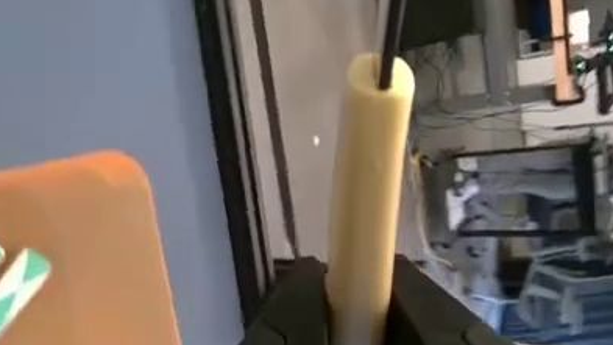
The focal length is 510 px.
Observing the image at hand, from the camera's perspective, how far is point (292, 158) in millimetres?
1927

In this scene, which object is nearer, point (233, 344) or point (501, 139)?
point (233, 344)

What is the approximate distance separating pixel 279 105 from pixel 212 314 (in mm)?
1600

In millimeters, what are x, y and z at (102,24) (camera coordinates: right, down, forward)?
(-108, -78, 270)

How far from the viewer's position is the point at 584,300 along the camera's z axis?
3.580 m

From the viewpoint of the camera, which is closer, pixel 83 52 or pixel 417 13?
pixel 83 52

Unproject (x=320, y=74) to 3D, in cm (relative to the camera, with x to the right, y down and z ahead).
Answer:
(5.8, -41.2, 217.3)

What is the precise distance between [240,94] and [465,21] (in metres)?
2.498

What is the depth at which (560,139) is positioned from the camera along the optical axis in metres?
2.985

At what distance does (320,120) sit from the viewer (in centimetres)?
214.2

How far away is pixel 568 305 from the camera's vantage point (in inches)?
142.60

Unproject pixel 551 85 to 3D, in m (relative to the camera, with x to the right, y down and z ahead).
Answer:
(1.288, -0.457, 2.723)

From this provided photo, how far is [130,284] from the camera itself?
0.212m

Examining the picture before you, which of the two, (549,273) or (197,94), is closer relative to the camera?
(197,94)

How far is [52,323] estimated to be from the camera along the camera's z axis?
22.7 centimetres

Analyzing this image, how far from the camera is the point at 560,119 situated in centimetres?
309.2

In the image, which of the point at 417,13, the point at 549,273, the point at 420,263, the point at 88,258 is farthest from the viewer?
the point at 549,273

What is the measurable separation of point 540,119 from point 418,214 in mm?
972

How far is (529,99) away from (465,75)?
0.432m

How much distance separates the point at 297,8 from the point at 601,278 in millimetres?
2876

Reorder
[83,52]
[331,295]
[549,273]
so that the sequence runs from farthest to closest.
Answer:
[549,273]
[83,52]
[331,295]

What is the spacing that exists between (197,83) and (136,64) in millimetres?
48

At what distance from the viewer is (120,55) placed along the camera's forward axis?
0.915 ft
